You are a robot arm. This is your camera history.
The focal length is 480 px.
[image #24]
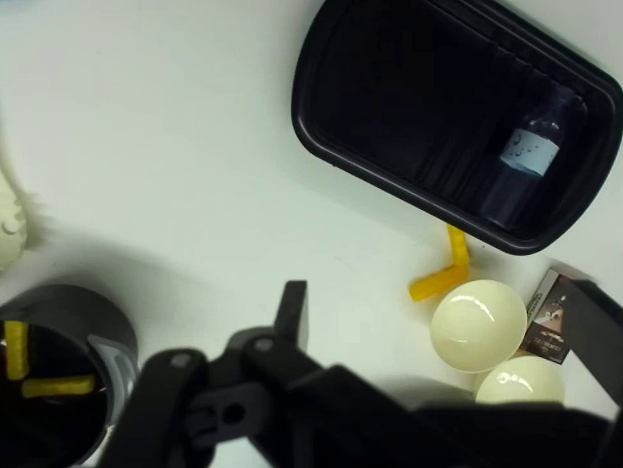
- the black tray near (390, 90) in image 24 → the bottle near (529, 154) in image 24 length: 11.5cm
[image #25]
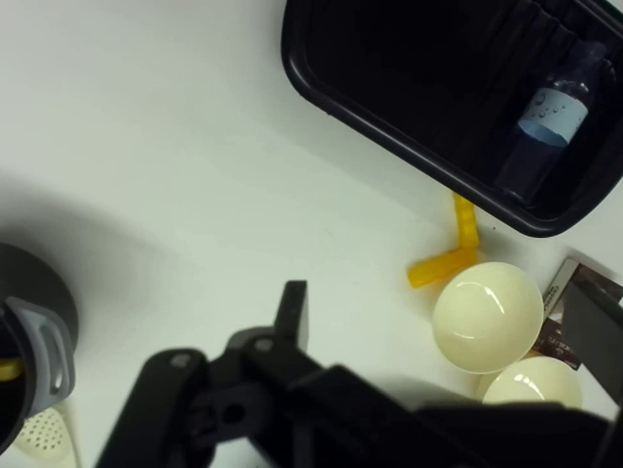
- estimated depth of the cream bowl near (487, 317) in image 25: 34.8cm
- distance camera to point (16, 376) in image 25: 31.8cm
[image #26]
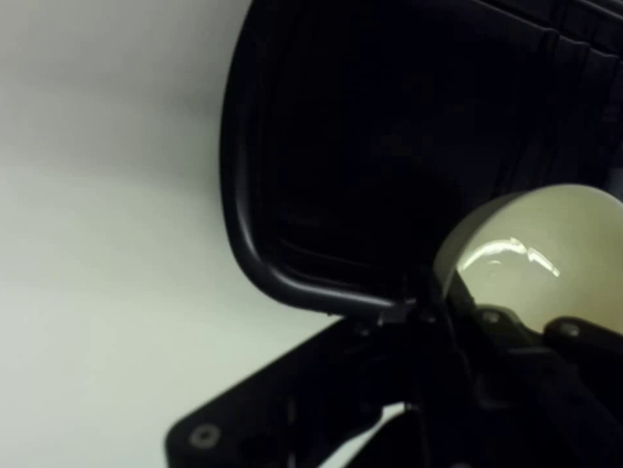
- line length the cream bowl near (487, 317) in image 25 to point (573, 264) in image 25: 7.5cm
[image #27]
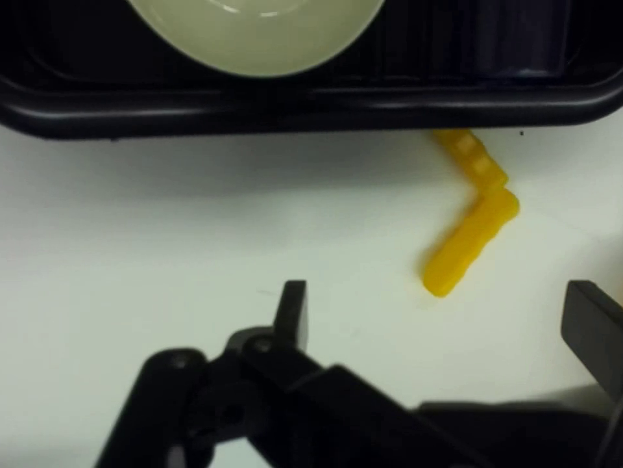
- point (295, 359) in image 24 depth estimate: 11.1cm
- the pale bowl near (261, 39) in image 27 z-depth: 15.3cm
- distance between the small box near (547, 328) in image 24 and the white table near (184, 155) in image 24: 33.3cm
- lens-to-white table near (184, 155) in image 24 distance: 36.7cm
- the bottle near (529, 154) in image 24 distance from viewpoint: 34.6cm
